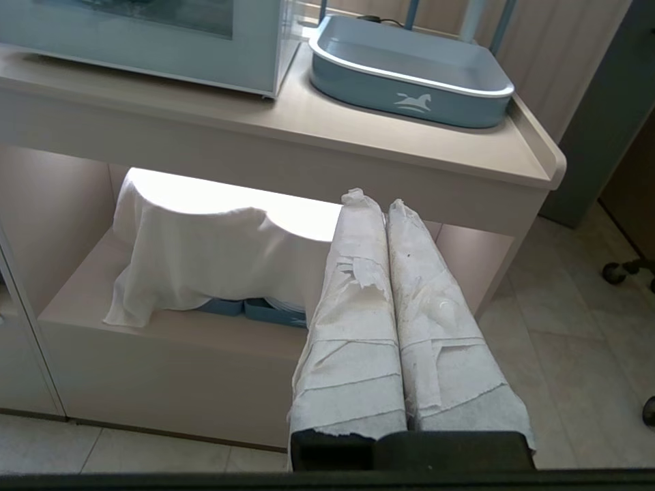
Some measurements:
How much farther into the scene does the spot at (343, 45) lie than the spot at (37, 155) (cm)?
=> ~13.4 cm
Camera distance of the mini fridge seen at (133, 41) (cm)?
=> ~59.7 cm
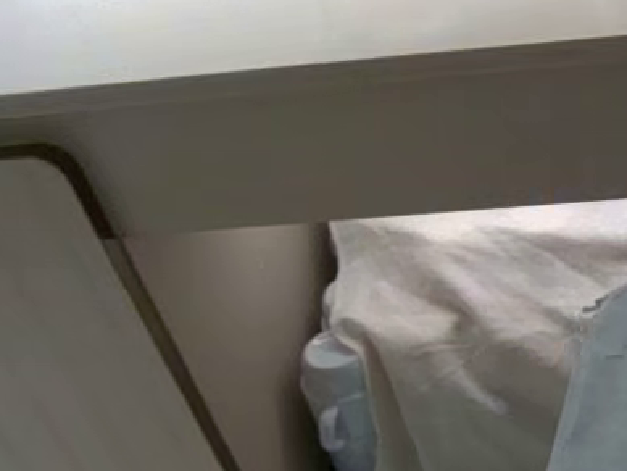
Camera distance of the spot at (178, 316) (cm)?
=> ~76.3 cm
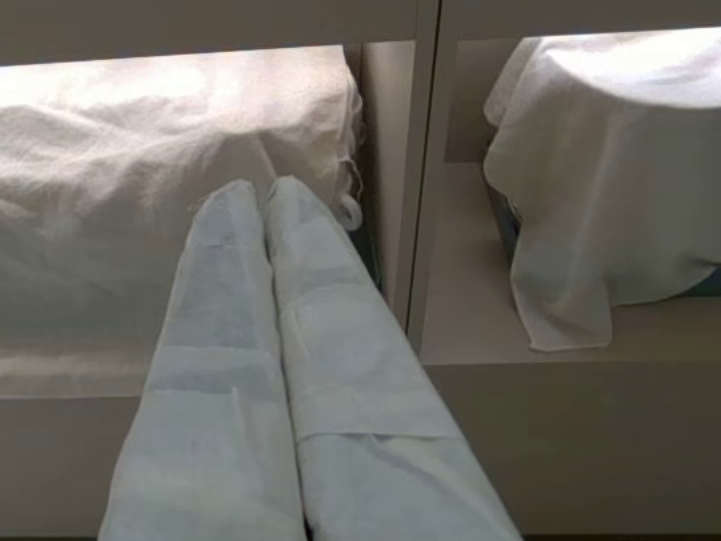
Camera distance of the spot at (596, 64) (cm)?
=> ~91.2 cm
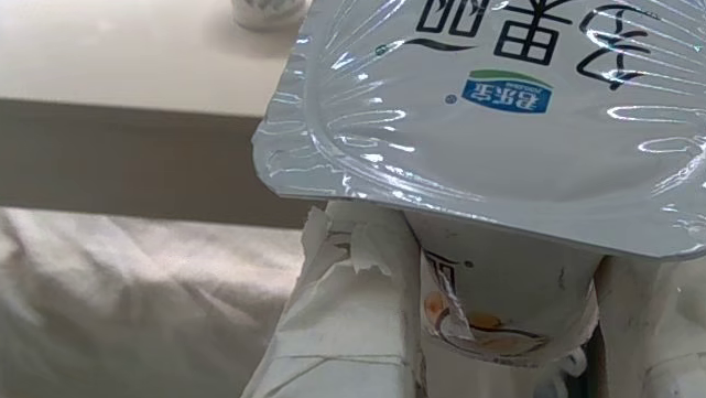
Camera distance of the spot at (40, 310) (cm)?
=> ~83.1 cm
